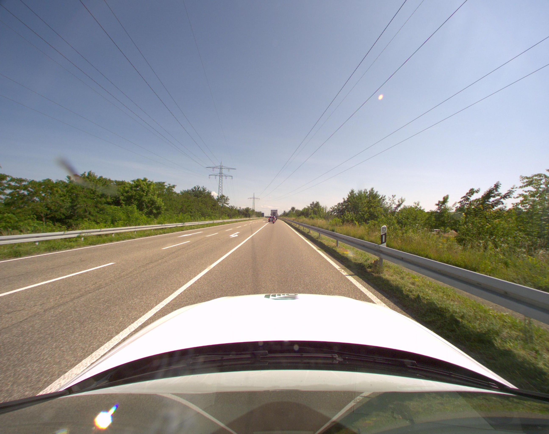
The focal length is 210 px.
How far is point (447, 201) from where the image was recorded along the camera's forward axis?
1991cm

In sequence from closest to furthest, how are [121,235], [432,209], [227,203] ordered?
[121,235]
[432,209]
[227,203]

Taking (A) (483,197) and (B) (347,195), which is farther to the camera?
(B) (347,195)

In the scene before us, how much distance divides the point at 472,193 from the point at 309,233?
13749 mm

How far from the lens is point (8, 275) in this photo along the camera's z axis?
17.9ft

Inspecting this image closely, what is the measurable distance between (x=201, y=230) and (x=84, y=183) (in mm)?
12368

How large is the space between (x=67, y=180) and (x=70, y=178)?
1.27 m

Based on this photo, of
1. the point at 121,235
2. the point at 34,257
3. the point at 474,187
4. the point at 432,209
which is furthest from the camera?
the point at 432,209

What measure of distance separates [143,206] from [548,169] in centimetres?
3429

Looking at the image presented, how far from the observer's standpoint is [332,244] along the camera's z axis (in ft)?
32.7

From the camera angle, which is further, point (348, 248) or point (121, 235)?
point (121, 235)

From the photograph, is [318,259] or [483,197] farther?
[483,197]

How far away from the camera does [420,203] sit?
2466 cm

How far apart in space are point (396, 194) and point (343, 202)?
14.9 meters

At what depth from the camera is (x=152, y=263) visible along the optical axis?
678 centimetres

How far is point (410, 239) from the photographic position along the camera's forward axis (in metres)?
9.47

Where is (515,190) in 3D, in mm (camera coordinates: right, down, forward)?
(15869, -1662, 13739)

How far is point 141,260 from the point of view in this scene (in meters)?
7.26

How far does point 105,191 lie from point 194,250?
1846 centimetres

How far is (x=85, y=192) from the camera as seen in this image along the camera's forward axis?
62.2 feet

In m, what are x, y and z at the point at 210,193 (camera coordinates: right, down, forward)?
(-22.87, -7.33, 69.34)

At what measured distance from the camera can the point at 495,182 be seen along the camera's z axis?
47.3 feet

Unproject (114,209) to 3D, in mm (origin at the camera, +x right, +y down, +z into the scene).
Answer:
(-15505, -568, 19460)
